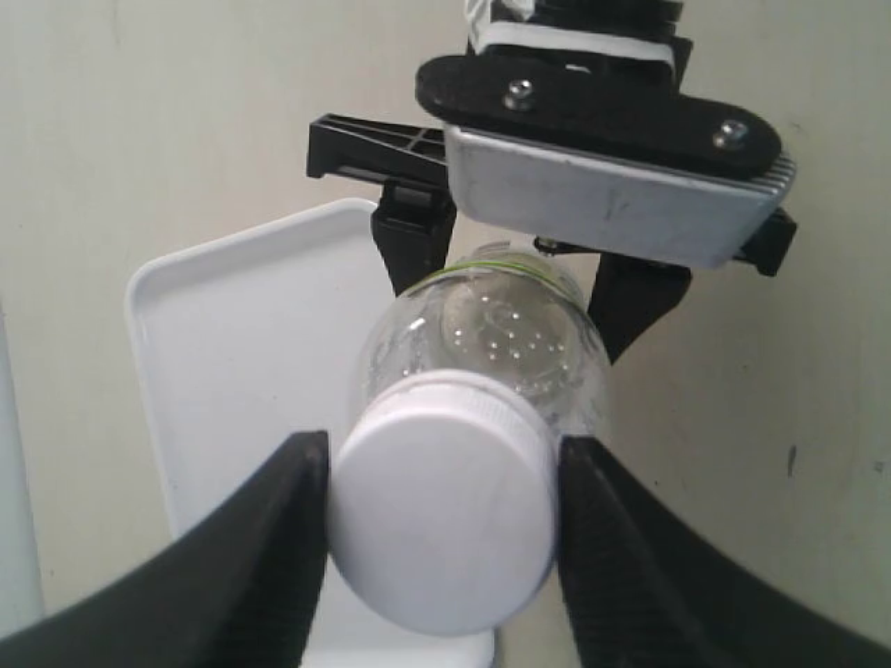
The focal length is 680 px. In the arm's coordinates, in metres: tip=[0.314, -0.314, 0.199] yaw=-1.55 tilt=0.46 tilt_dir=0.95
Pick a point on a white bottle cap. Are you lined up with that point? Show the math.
White bottle cap: at (443, 497)
Going straight down, the gripper lands at: (452, 485)
Error right in the picture: about 0.003 m
Error up in the picture: about 0.003 m
Picture right, in the arm's axes = (cos(yaw), sin(yaw)) = (cos(-1.55), sin(-1.55)) = (0.021, -1.000)
Picture up, in the arm's axes = (-sin(yaw), cos(yaw)) = (1.000, 0.021)
Move = error right * picture right + error up * picture up = 0.003 * (0.021, -1.000) + 0.003 * (1.000, 0.021) = (0.003, -0.003) m
Target = tip + move = (0.314, -0.314) + (0.003, -0.003) = (0.317, -0.317) m
Distance to move = sqrt(0.003^2 + (-0.003)^2) = 0.004 m
Lined up (within 0.02 m)? 0.004 < 0.02, so yes
